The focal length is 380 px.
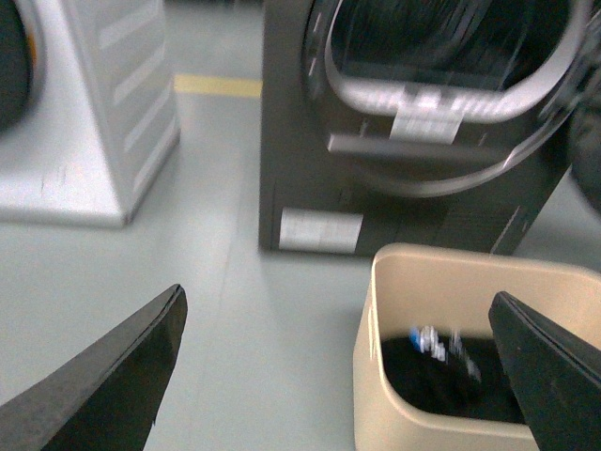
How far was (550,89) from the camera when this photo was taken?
0.663 meters

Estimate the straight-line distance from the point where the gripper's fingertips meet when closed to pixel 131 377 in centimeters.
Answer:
5.3

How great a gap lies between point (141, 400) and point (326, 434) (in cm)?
56.5

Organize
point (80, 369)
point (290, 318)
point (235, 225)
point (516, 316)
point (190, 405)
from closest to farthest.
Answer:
1. point (80, 369)
2. point (516, 316)
3. point (190, 405)
4. point (290, 318)
5. point (235, 225)

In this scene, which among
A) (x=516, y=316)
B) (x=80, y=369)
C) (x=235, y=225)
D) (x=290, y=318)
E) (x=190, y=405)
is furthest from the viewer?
(x=235, y=225)

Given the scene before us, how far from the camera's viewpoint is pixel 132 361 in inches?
2.89

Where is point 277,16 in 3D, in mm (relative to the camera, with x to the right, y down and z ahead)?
(-35, -329, 570)

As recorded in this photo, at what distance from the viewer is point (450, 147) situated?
72.5cm

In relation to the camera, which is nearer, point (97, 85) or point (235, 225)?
point (97, 85)

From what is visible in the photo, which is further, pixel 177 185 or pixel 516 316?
pixel 177 185

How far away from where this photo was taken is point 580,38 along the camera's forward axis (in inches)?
24.35

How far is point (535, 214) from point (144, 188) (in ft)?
3.283

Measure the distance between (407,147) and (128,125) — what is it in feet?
2.125

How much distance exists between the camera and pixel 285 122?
676 mm

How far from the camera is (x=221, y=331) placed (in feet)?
2.372

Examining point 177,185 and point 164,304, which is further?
point 177,185

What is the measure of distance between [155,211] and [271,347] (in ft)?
1.894

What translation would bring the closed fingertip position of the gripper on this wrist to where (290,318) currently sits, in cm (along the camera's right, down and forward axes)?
(-3.0, 16.0, 66.9)

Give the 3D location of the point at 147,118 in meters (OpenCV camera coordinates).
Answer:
(-0.408, -0.301, 1.000)

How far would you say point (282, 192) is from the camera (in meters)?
0.758

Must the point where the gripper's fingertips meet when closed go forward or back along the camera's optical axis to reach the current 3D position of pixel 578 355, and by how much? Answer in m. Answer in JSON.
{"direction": "back", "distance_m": 0.026}

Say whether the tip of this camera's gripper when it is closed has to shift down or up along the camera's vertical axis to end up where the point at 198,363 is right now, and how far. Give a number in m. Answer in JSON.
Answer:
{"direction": "down", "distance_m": 0.214}

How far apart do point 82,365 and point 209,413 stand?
587 mm

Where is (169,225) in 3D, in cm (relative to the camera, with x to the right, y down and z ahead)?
(-35.3, -1.4, 101.2)

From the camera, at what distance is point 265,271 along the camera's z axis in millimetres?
891

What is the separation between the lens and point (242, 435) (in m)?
0.564

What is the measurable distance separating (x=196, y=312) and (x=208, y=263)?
0.545ft
